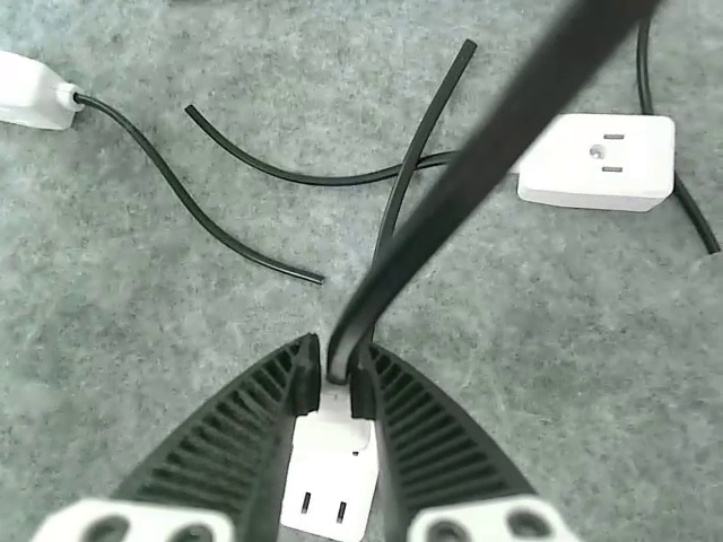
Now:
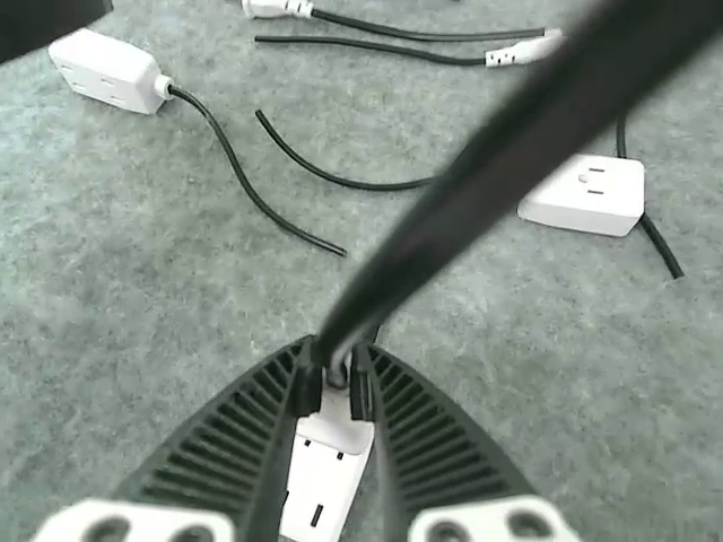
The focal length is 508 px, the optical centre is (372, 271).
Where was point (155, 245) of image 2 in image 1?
[113, 300]
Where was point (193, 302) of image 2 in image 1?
[169, 362]
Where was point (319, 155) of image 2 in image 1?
[273, 151]
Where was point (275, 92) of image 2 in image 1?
[204, 70]
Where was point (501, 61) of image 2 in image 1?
out of view
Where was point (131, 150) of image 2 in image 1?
[56, 183]
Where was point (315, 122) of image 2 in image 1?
[261, 105]
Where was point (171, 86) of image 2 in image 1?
[77, 94]
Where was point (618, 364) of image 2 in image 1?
[644, 368]
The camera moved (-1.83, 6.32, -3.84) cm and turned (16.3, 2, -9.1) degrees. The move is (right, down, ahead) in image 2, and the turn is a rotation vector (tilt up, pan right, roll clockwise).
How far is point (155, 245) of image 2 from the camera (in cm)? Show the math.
In image 1: (113, 300)
Lens distortion: small
Without the rotation = (113, 300) rotated by (-16.3, -2, 9.1) degrees = (64, 406)
Disparity in y = 406 - 245 = 161 px
Pixels from centre = 406 - 271 = 135 px
Depth = (focal length × move down - pixels from centre × move ahead) / disparity = (508 × 6.32 - 135 × (-3.84)) / 161 = (3210.56 - (-518.4)) / 161 = 3728.96 / 161 = 23.2 cm
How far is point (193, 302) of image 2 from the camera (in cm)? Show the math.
In image 1: (169, 362)
Lens distortion: small
Without the rotation = (169, 362) rotated by (-16.3, -2, 9.1) degrees = (103, 486)
Disparity in y = 486 - 302 = 184 px
Pixels from centre = 486 - 271 = 215 px
Depth = (focal length × move down - pixels from centre × move ahead) / disparity = (508 × 6.32 - 215 × (-3.84)) / 184 = (3210.56 - (-825.6)) / 184 = 4036.16 / 184 = 21.9 cm
